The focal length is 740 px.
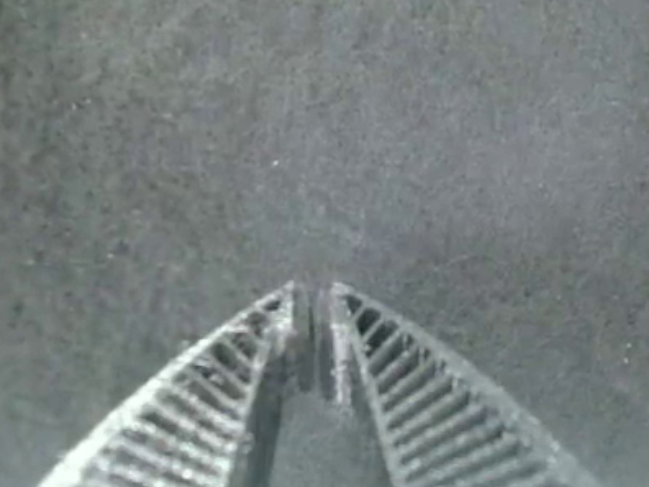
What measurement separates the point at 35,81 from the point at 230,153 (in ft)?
0.134

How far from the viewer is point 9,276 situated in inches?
6.02

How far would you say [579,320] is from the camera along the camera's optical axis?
6.63 inches

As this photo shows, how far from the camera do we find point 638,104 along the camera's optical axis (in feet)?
0.553

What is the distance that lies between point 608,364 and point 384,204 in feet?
0.211

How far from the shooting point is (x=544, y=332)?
0.167 meters

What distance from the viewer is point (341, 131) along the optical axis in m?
0.160

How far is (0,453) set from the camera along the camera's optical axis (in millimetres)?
154

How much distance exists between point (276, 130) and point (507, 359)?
0.237ft

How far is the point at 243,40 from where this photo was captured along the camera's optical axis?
15.7 centimetres

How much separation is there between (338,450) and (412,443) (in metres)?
0.066

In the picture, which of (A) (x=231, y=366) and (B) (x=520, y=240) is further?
(B) (x=520, y=240)

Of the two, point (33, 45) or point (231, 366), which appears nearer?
point (231, 366)

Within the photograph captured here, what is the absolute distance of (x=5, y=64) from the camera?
0.151 m

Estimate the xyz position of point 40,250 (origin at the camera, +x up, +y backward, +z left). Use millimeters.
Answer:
(-1, -153, 57)

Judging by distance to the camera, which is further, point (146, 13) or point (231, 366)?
point (146, 13)

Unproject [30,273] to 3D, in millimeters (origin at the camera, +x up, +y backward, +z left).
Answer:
(-6, -153, 59)

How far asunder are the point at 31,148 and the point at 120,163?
0.056 feet

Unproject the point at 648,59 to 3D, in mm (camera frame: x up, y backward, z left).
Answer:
(43, -169, -76)

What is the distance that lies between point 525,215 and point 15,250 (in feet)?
0.354

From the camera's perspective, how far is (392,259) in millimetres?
162
